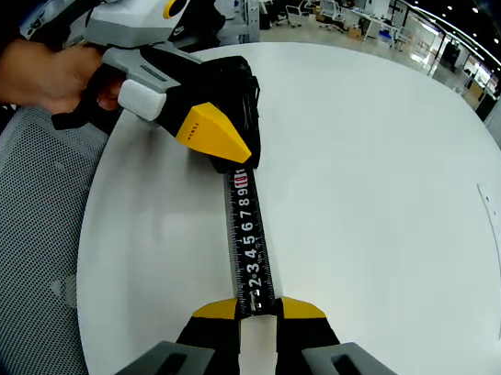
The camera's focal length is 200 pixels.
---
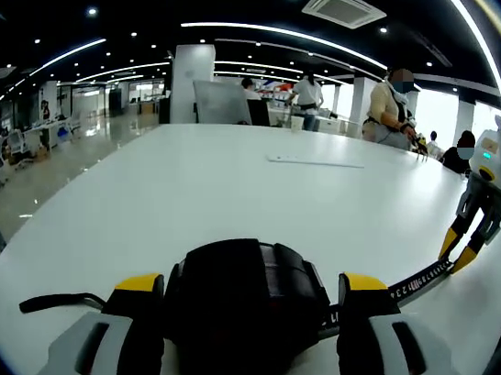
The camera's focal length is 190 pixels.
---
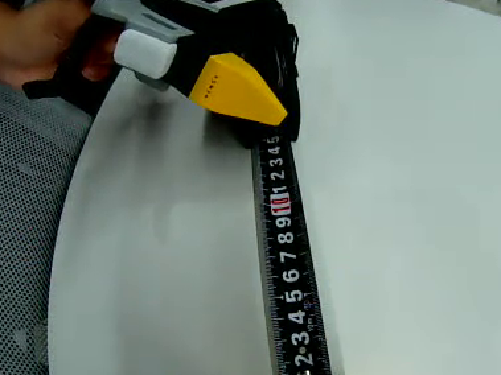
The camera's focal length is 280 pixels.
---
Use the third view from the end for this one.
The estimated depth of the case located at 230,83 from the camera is 13.3 cm.
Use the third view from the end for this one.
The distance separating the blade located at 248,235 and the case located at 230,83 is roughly 11.1 cm.
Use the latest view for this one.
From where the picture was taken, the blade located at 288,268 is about 12.0 cm away.
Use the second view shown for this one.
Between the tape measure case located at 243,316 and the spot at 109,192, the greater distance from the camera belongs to the spot at 109,192.
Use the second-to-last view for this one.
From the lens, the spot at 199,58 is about 324.7 cm away.
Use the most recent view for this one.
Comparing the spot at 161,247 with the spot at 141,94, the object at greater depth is the spot at 141,94.
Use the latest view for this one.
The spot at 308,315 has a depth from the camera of 10.6 cm.
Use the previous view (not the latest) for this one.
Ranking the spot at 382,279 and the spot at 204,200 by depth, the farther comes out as the spot at 204,200.
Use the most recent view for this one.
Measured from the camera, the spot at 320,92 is 20.3 cm away.
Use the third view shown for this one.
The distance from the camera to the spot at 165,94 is 24.9 cm.
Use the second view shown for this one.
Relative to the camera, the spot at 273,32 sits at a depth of 308.7 cm.
